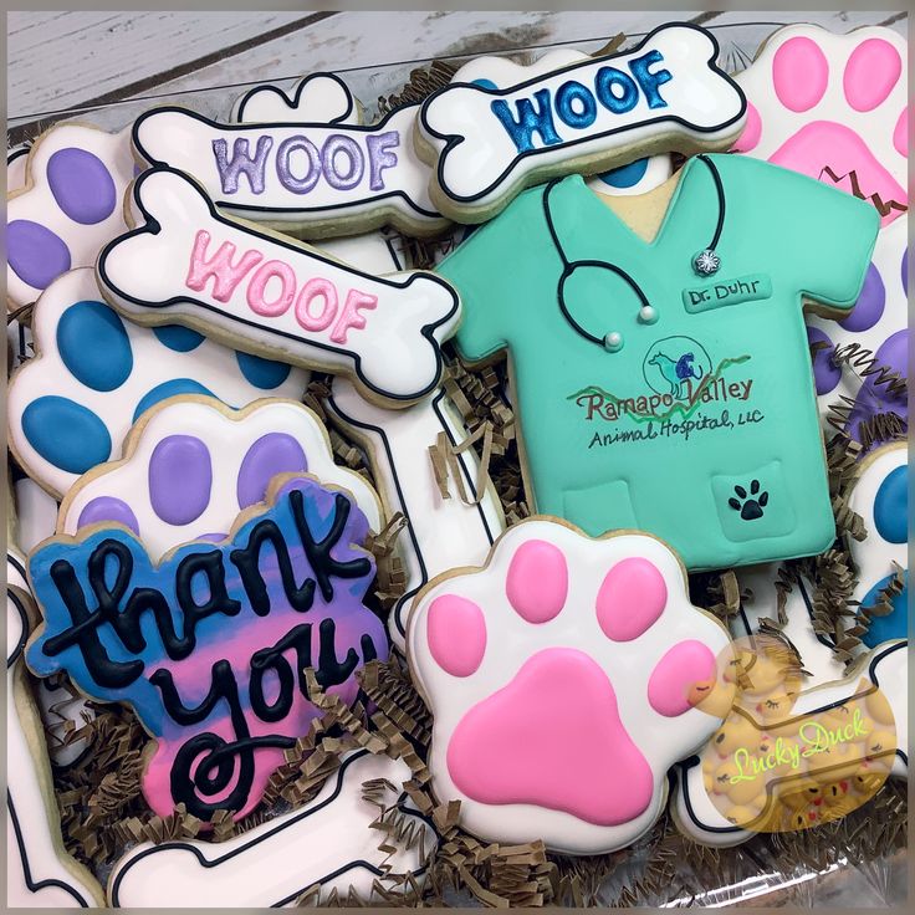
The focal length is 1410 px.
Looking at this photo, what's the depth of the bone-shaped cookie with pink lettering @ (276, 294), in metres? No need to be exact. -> 0.34 m
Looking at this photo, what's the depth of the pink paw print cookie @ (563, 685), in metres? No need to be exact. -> 0.33 m
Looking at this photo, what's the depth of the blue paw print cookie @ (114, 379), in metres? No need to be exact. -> 0.35 m
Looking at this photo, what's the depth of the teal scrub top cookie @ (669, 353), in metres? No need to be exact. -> 0.35 m
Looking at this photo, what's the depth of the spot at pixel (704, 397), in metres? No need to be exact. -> 0.35 m
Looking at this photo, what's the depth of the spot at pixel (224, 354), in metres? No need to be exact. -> 0.35 m
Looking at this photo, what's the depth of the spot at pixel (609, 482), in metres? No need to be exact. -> 0.35 m
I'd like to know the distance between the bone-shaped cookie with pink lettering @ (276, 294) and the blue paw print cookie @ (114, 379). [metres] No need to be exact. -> 0.05 m
